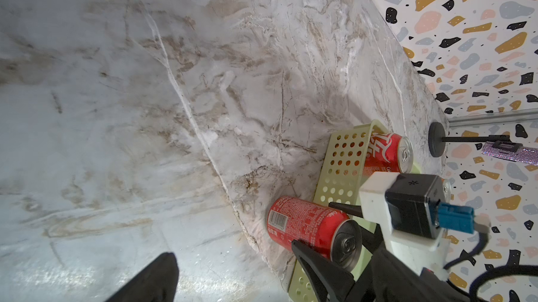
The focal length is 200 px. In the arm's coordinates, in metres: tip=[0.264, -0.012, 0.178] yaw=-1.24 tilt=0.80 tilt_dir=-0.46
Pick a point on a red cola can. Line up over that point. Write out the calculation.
Red cola can: pixel (320, 226)
Spot straight below the gripper: (187, 201)
Gap right in the image ≈ 0.117 m
Gap up in the image ≈ -0.024 m
Image right, in the arm's axes = (cos(yaw), sin(yaw)) = (cos(-1.24), sin(-1.24)) = (0.325, -0.946)
Image up, in the arm's axes = (-sin(yaw), cos(yaw)) = (0.946, 0.325)
Move = gap right × image right + gap up × image up = 0.117 × (0.325, -0.946) + (-0.024) × (0.946, 0.325) = (0.015, -0.118) m
Target = tip + move = (0.264, -0.012) + (0.015, -0.118) = (0.279, -0.130) m
Distance to move = √(0.015² + (-0.118)²) = 0.119 m
Lined up to begin with (within 0.02 m)? 0.119 ≥ 0.02, so no
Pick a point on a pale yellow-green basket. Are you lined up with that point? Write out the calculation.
Pale yellow-green basket: pixel (340, 182)
Spot straight below the gripper: (187, 201)
Gap right in the image ≈ 0.211 m
Gap up in the image ≈ 0.011 m
Image right, in the arm's axes = (cos(yaw), sin(yaw)) = (cos(-1.24), sin(-1.24)) = (0.325, -0.946)
Image up, in the arm's axes = (-sin(yaw), cos(yaw)) = (0.946, 0.325)
Move = gap right × image right + gap up × image up = 0.211 × (0.325, -0.946) + 0.011 × (0.946, 0.325) = (0.079, -0.196) m
Target = tip + move = (0.264, -0.012) + (0.079, -0.196) = (0.343, -0.208) m
Distance to move = √(0.079² + (-0.196)²) = 0.211 m
Lined up (within 0.02 m)? 0.211 ≥ 0.02, so no
